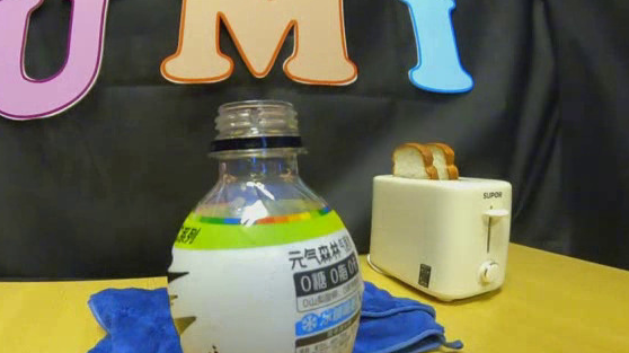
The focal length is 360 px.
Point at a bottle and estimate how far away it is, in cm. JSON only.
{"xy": [266, 283], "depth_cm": 8.1}
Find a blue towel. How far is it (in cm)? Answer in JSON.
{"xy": [135, 351], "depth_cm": 26.1}
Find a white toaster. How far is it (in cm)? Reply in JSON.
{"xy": [441, 219], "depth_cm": 37.7}
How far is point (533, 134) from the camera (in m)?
0.709
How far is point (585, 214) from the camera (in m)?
0.715
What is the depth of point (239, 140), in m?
0.096
